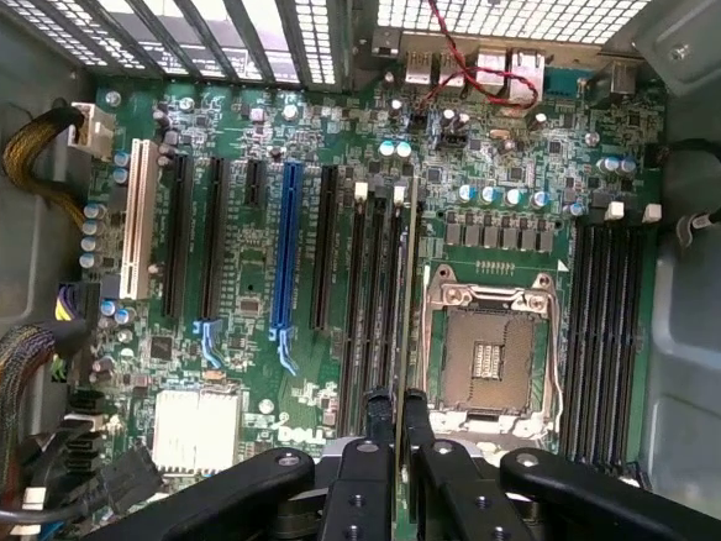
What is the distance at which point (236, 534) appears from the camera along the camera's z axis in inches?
3.48

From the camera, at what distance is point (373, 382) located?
0.27m

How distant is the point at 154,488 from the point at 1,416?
7.4 cm

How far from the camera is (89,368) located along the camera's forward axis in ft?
0.87

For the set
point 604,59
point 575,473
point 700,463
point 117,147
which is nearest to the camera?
point 575,473

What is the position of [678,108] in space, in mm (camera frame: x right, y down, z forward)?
(173, -88, 263)

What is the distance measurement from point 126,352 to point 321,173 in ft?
0.49

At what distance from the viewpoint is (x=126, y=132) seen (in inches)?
10.64

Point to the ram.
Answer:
(411, 257)

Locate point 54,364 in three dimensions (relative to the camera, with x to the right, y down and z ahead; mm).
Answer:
(-147, 46, 231)

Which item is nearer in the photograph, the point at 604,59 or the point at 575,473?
the point at 575,473

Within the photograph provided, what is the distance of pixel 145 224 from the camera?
259 millimetres

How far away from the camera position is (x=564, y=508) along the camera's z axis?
0.306ft

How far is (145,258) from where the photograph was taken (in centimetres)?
26.4

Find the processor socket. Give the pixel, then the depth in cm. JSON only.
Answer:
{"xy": [487, 355], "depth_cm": 27.1}

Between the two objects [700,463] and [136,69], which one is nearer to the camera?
[700,463]

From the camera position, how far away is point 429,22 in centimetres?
23.0

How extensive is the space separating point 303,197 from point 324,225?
0.02 m

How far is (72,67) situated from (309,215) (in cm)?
15.0
